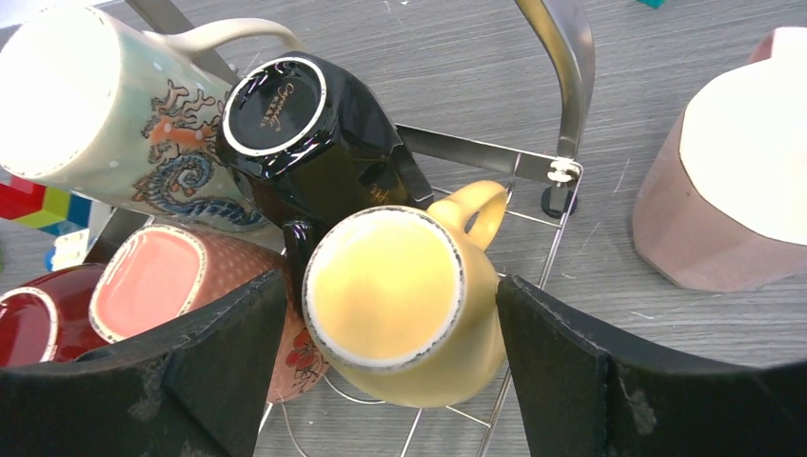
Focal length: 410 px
To move the view from the red mug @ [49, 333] over to the yellow cup, should the camera pan right or left? right
From the camera's perspective, is 'to the left of the red mug' a wrong description of where the yellow cup is? yes
